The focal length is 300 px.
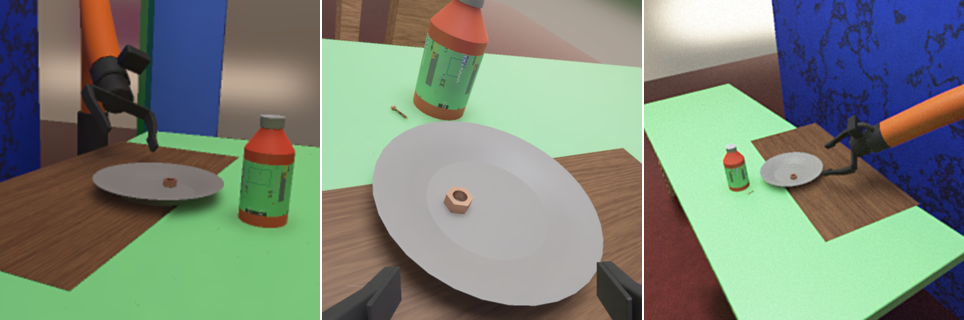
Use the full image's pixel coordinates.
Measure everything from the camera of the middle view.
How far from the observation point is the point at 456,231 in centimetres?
22.3

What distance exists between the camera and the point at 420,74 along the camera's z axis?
12.98 inches

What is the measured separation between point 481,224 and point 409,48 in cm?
34.9

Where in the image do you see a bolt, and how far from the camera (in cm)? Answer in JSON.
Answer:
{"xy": [398, 111], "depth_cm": 32.1}

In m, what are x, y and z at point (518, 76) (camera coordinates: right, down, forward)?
(0.067, -0.155, 0.549)

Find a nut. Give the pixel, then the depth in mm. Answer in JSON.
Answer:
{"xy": [460, 196], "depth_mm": 246}

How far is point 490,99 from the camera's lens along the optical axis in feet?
1.417

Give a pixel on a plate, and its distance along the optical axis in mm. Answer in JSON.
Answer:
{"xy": [505, 223], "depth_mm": 245}

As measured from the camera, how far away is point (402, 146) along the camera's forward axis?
253 mm

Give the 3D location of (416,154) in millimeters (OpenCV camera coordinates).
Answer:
(-57, -5, 260)

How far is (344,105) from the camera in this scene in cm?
30.5

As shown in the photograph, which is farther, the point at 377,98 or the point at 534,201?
the point at 377,98

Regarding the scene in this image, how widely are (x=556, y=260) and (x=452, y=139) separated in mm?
148

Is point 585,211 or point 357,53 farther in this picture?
point 357,53

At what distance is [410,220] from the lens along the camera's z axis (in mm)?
205

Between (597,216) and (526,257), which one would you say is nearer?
(526,257)

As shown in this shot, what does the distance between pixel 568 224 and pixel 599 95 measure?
0.454 m

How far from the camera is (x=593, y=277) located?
236 millimetres

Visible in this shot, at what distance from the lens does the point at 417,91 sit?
0.339 meters

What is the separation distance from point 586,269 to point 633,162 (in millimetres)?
272

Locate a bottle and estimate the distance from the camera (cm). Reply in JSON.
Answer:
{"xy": [450, 60], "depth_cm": 30.2}
